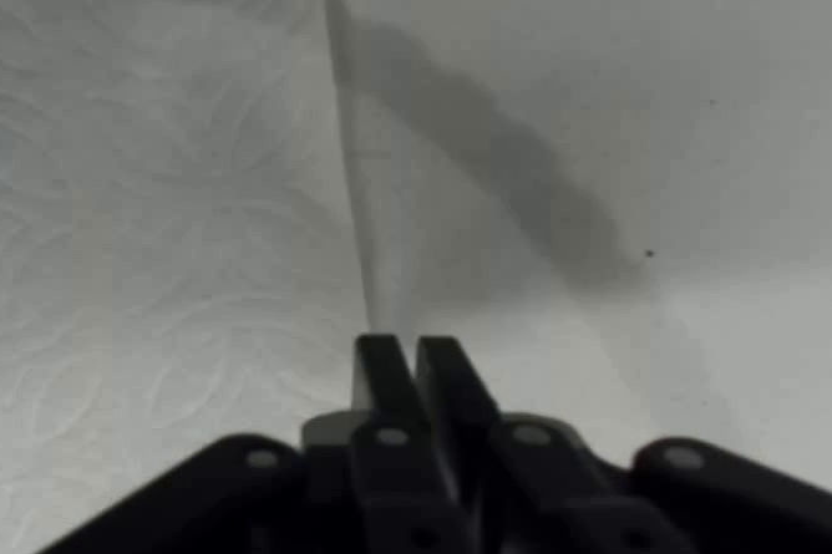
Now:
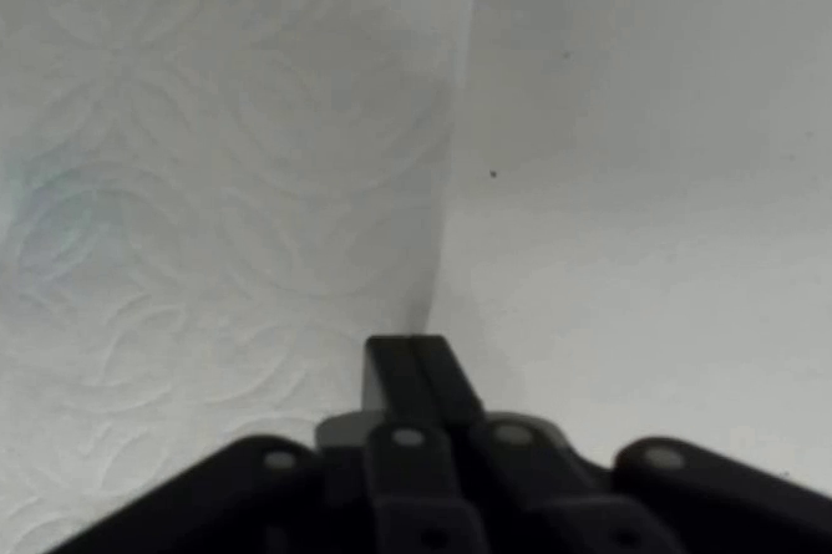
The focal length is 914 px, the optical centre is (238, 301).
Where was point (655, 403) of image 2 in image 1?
out of view
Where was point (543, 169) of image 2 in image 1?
[709, 237]
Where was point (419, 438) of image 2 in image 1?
on the gripper
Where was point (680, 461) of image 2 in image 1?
on the gripper
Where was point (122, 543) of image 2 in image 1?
on the gripper
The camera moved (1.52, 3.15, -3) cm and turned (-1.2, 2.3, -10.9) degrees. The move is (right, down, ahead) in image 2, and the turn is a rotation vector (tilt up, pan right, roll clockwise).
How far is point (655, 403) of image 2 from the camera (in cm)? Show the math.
Same point in image 1: out of view, so can't triangulate
Depth by eye ≈ 21.5 cm
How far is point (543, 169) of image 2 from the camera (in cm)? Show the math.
Same point in image 1: (709, 237)
Lens distortion: small
Without the rotation = (709, 237) rotated by (1.2, -2.3, 10.9) degrees = (669, 304)
Parallax in y = 304 − 169 = 135 px
Pixels from centre = 304 − 301 = 3 px
Depth = (focal length × move down − pixels from centre × move ahead) ÷ parallax = (914 × 3.15 − 3 × (-3)) ÷ 135 = (2879.1 − (-9)) ÷ 135 = 2888.1 ÷ 135 = 21.4 cm
